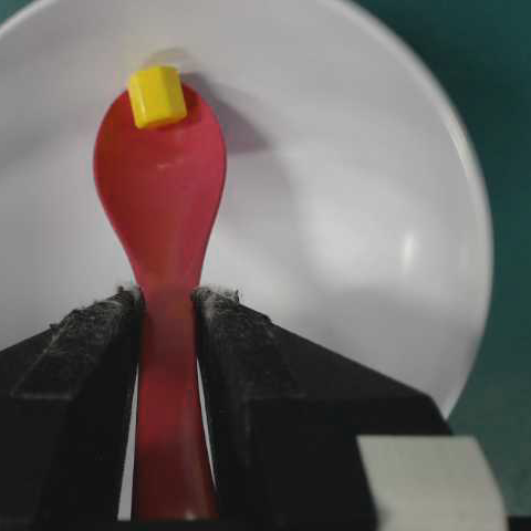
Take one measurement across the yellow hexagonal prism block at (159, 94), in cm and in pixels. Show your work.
True size ≈ 1.4 cm
Edge pixels: (130, 101), (181, 90)
Size in pixels = √((181 − 130)² + (101 − 90)²) = 52 px
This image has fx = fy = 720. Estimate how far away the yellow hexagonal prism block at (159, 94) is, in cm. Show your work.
Depth = focal length × true size / size in pixels = 720 × 1.4 / 52 = 19.4 cm
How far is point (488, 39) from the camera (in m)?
0.227
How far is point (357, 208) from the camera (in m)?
0.214
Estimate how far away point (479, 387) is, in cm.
23.8
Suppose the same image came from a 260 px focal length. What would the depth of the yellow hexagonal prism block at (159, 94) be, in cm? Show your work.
Depth = focal length × true size / size in pixels = 260 × 1.4 / 52 = 7.0 cm
